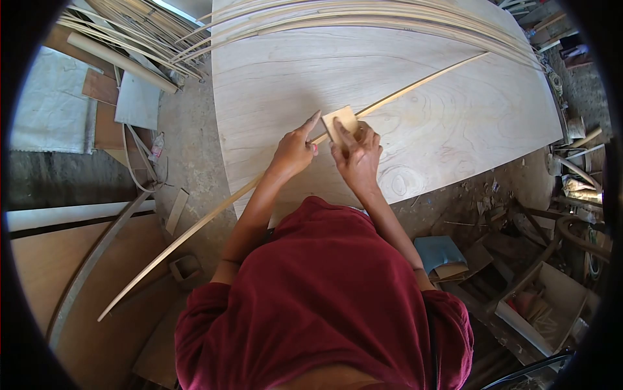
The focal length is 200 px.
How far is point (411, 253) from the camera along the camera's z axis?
13.63 inches

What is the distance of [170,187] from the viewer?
48.38 inches

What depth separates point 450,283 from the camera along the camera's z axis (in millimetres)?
924

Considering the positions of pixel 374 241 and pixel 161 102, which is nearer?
pixel 374 241

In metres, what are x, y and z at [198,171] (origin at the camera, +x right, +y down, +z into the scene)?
(-0.834, -0.132, 1.258)

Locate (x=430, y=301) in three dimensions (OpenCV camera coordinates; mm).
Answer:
(153, 147, 200)

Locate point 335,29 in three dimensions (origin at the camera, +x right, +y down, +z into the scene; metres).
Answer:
(0.072, -0.557, 0.528)

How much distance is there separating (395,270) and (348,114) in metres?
0.29

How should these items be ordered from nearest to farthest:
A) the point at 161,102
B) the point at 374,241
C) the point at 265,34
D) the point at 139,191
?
1. the point at 374,241
2. the point at 265,34
3. the point at 139,191
4. the point at 161,102

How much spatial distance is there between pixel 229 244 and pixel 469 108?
884mm

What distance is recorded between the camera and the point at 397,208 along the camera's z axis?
1.31 m

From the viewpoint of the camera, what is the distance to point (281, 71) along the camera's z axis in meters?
0.52

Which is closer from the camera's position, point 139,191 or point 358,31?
point 358,31

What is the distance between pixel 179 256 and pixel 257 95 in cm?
131.1

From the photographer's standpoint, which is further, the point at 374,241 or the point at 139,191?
the point at 139,191

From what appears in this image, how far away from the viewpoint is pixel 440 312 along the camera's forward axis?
0.18 metres

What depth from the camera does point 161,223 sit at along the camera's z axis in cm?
123.1

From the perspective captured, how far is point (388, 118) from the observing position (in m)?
0.55

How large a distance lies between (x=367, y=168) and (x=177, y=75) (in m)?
1.78

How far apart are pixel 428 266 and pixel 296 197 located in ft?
3.08

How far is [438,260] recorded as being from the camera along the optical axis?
3.134 ft

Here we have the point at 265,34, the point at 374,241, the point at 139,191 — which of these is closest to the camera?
the point at 374,241

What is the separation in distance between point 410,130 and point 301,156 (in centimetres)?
41.6
